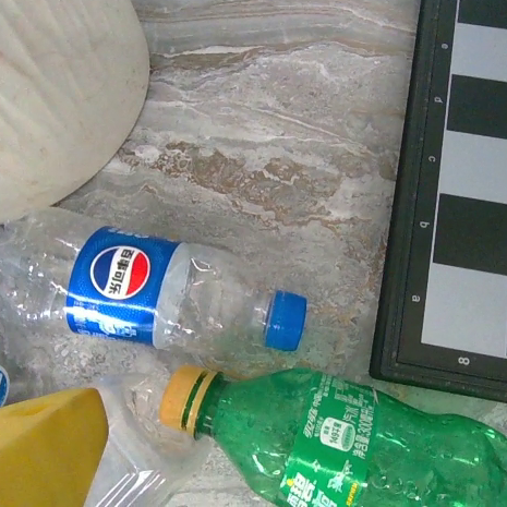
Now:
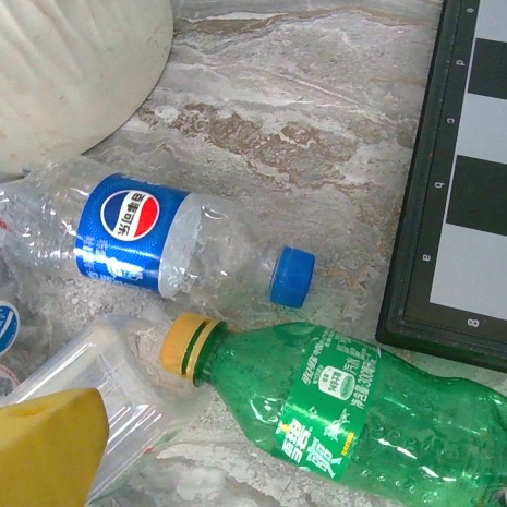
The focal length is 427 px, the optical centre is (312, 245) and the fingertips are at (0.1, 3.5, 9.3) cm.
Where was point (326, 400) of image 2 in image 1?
[328, 453]
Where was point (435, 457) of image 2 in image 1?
[436, 501]
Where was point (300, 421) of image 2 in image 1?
[304, 475]
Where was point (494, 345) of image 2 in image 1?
[484, 382]
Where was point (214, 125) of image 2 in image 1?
[196, 164]
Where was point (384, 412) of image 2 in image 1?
[384, 459]
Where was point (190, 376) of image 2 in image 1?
[190, 431]
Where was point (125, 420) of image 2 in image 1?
[130, 486]
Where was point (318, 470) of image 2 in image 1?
out of view
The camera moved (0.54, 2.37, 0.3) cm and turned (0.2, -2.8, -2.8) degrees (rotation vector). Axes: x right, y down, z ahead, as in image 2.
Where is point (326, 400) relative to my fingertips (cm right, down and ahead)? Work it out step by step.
Match in image 1: (328, 453)
Lens distortion: small
Without the rotation = (328, 453) rotated by (-0.2, 2.8, 2.8) degrees = (339, 456)
Shift in y = 456 - 400 = 56 px
Pixels from centre = 456 - 245 = 211 px
Depth = (focal length * move down - pixels from centre * move ahead) / shift = (427 * 2.37 - 211 * 0.3) / 56 = (1011.99 - 63.3) / 56 = 948.69 / 56 = 16.9 cm
Right of the camera = (x - centre x) * depth / focal length = (326 - 312) * 16.9 / 427 = 0.6 cm
Down from the camera = (y - centre y) * depth / focal length = (400 - 245) * 16.9 / 427 = 6.1 cm
From the fingertips = (right, down, depth) - fingertips = (0.6, 6.1, 16.9) - (0.1, 3.5, 9.3) = (0.5, 2.6, 7.6) cm
Is that point where the fingertips would close? no
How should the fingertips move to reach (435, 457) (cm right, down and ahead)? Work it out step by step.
Match in image 1: (436, 501)
Lens distortion: small
Without the rotation = (436, 501) rotated by (-0.2, 2.8, 2.8) degrees = (446, 513)
Shift in y = 513 - 457 = 56 px
Pixels from centre = 513 - 245 = 268 px
Depth = (focal length * move down - pixels from centre * move ahead) / shift = (427 * 2.37 - 268 * 0.3) / 56 = (1011.99 - 80.4) / 56 = 931.59 / 56 = 16.6 cm
Right of the camera = (x - centre x) * depth / focal length = (435 - 312) * 16.6 / 427 = 4.8 cm
Down from the camera = (y - centre y) * depth / focal length = (457 - 245) * 16.6 / 427 = 8.2 cm
From the fingertips = (right, down, depth) - fingertips = (4.8, 8.2, 16.6) - (0.1, 3.5, 9.3) = (4.7, 4.7, 7.3) cm
Is that point where the fingertips would close? no
